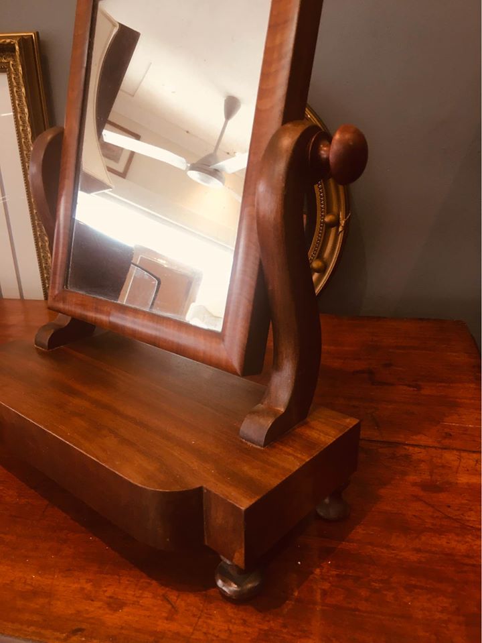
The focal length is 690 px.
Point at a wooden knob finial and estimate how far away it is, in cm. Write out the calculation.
Position in the image: (339, 155)
Opposite edges: (310, 168), (366, 143)
Size in the image = sqrt((366 - 310)^2 + (168 - 143)^2) = 61 px
True size: about 5.2 cm
Distance = focal length * true size / size in the image = 690 * 5.2 / 61 = 58.8 cm
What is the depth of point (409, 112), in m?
1.061
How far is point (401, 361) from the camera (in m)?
0.994
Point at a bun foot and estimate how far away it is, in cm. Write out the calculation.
Position in the image: (237, 582)
Opposite edges: (215, 572), (259, 591)
Size in the image = sqrt((259 - 215)^2 + (591 - 572)^2) = 48 px
True size: about 4.0 cm
Distance = focal length * true size / size in the image = 690 * 4.0 / 48 = 57.5 cm
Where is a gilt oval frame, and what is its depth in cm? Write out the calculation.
Position in the image: (323, 231)
Opposite edges: (308, 105), (323, 287)
Size in the image = sqrt((323 - 308)^2 + (287 - 105)^2) = 183 px
True size: about 29.5 cm
Distance = focal length * true size / size in the image = 690 * 29.5 / 183 = 111.2 cm
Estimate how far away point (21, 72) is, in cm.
121.7
